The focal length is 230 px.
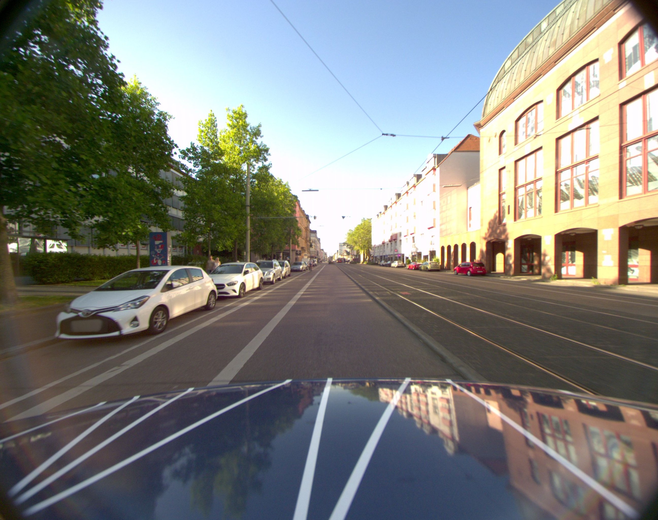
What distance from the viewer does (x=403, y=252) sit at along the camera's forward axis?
173 ft

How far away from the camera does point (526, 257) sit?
23537mm

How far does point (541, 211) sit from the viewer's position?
723 inches

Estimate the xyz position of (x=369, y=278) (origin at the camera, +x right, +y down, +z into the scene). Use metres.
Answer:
(4.89, 1.96, 28.98)

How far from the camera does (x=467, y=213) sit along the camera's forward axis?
3490 cm

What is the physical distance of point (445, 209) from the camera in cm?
3496

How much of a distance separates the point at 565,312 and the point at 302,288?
40.0 feet

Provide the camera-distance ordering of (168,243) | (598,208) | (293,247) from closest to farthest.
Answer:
1. (168,243)
2. (598,208)
3. (293,247)

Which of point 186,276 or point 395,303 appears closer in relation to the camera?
point 186,276

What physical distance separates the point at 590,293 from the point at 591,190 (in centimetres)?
659

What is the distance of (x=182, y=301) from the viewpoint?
19.8ft

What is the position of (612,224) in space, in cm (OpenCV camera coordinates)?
(1646, -219, 1347)

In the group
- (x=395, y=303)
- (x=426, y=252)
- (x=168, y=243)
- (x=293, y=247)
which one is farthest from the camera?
(x=293, y=247)

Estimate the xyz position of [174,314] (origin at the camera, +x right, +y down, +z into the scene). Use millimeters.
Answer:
(-3884, 1292, 5766)

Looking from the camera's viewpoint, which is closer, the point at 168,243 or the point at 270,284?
the point at 168,243

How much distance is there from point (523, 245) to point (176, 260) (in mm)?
31010

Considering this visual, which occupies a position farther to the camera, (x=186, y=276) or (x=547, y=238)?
(x=547, y=238)

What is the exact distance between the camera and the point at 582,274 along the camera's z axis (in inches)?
703

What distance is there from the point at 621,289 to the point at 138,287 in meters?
23.0

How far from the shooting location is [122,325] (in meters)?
4.50

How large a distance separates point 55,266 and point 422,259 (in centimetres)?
4856

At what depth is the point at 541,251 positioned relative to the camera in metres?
21.4

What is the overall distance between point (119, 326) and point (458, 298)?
1340 centimetres
